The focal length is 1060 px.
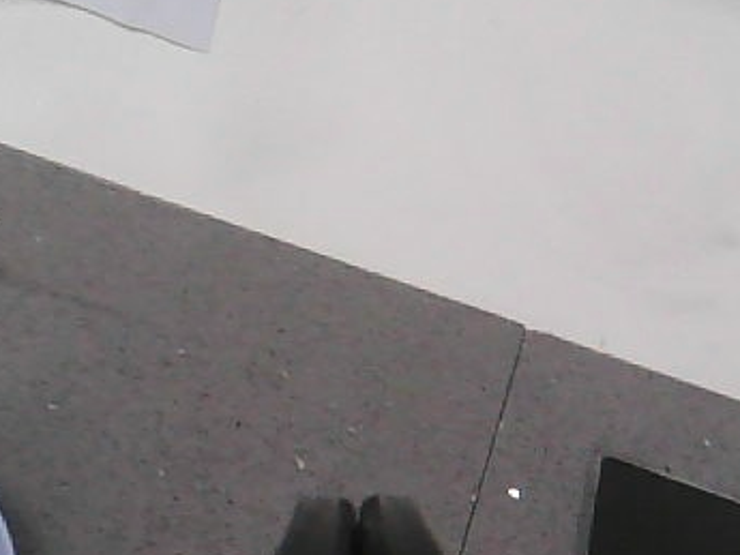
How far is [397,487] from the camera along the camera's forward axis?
54.8 cm

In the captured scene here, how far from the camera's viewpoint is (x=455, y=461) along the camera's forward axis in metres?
0.57

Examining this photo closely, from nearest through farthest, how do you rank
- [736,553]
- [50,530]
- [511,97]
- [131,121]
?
[50,530] → [736,553] → [511,97] → [131,121]

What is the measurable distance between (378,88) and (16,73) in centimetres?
24.7

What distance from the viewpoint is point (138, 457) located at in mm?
526

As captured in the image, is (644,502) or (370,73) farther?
(370,73)

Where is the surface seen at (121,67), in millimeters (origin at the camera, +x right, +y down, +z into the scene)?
(-158, -133, 677)

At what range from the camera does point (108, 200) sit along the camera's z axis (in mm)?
707

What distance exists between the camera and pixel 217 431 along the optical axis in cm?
55.3

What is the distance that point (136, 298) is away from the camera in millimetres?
629

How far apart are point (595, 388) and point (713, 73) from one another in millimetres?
199

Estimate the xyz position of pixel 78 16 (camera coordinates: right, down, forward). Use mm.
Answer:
(-182, -163, 666)

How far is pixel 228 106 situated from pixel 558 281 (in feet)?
0.78

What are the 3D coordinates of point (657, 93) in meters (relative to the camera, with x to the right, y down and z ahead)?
(0.158, -0.102, 0.590)

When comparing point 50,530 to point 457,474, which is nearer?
point 50,530

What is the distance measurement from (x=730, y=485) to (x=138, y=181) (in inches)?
16.63

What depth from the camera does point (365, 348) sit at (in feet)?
2.09

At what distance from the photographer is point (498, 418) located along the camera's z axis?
2.005 ft

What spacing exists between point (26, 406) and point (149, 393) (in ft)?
0.21

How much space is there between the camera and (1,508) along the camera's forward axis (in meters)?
0.48

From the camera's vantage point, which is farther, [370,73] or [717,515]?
[370,73]

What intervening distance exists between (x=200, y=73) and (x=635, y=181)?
0.27m

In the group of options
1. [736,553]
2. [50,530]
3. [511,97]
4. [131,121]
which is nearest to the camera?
[50,530]
